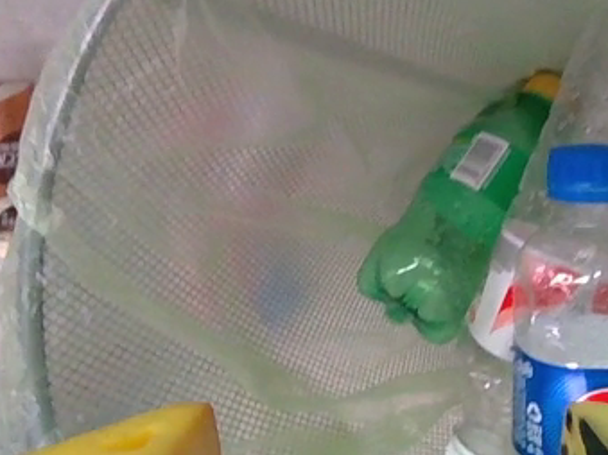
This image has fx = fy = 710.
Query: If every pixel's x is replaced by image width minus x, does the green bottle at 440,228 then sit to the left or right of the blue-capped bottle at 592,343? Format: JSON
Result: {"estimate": "right"}
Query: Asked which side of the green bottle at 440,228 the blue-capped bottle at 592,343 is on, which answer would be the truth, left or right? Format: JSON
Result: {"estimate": "right"}
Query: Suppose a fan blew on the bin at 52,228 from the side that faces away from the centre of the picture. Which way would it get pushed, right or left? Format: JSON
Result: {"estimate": "right"}
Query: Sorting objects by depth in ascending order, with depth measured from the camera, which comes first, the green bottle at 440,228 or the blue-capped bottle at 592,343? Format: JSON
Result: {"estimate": "the blue-capped bottle"}
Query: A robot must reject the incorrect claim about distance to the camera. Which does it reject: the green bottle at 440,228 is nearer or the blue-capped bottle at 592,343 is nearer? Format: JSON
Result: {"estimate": "the green bottle is nearer"}
